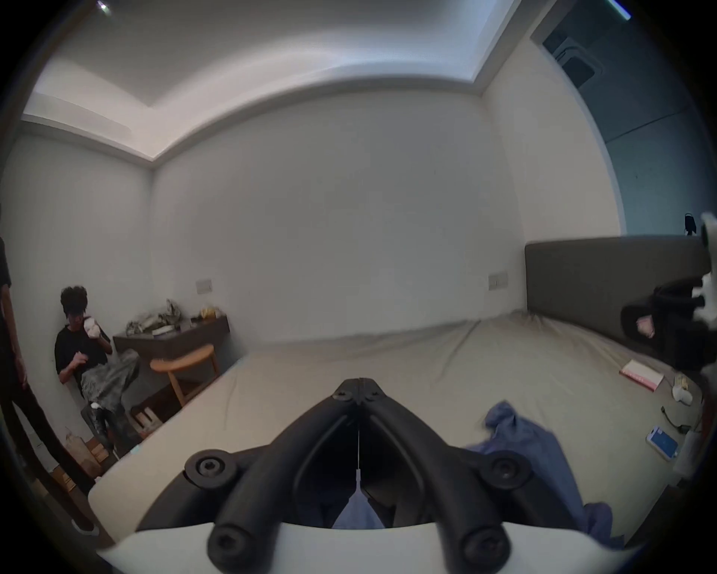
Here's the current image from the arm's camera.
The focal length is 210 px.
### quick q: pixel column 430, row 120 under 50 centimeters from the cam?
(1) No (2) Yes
(1)

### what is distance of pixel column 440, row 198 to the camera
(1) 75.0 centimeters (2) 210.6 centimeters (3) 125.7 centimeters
(3)

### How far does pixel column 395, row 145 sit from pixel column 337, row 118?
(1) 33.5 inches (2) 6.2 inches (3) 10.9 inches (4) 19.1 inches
(4)

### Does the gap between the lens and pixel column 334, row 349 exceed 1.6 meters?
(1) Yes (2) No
(2)

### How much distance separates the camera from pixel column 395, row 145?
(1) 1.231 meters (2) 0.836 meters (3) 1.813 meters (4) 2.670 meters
(1)

